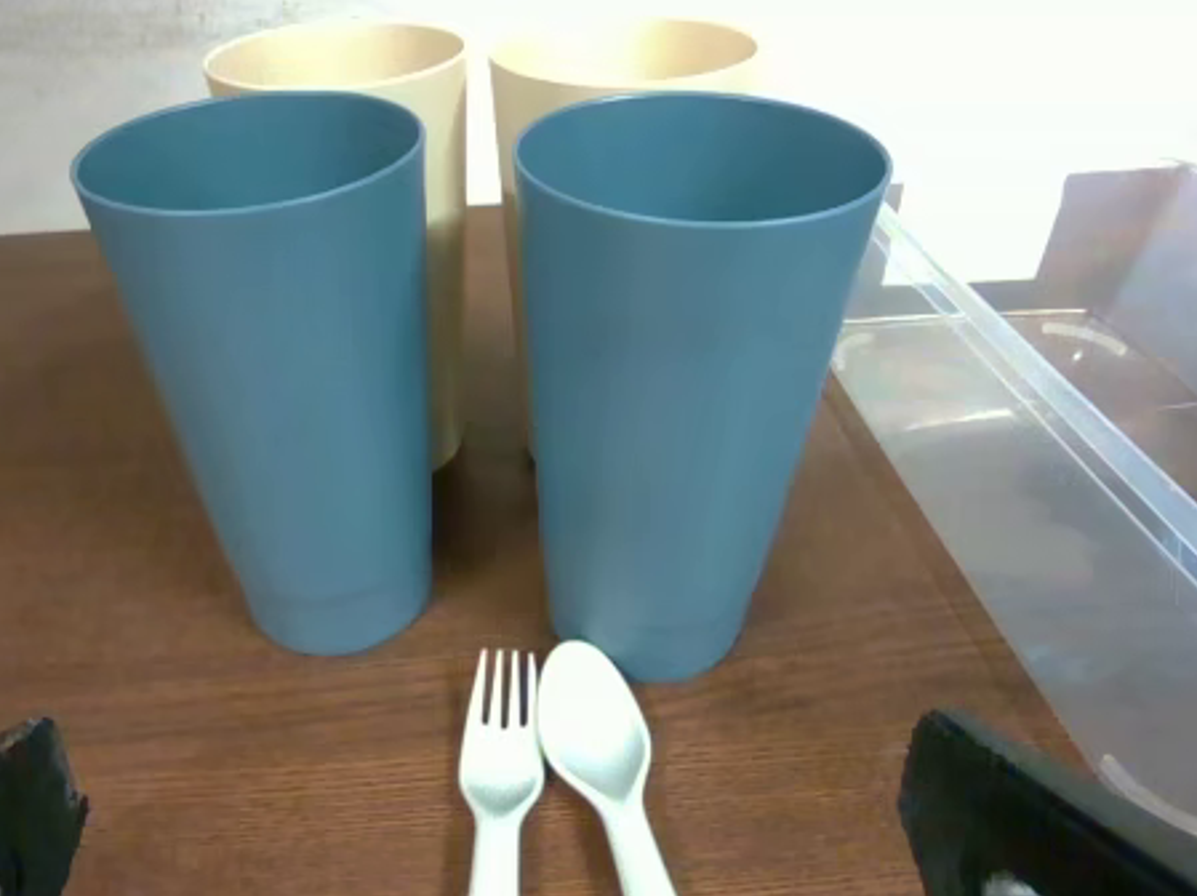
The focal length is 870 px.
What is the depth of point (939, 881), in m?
0.09
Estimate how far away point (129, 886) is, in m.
0.24
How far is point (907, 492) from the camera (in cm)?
35.8
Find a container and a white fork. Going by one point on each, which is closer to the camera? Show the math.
Container: at (1174, 417), depth ≈ 39.1 cm
White fork: at (499, 745), depth ≈ 26.7 cm
Comparison: 26.7 < 39.1
Closer: white fork
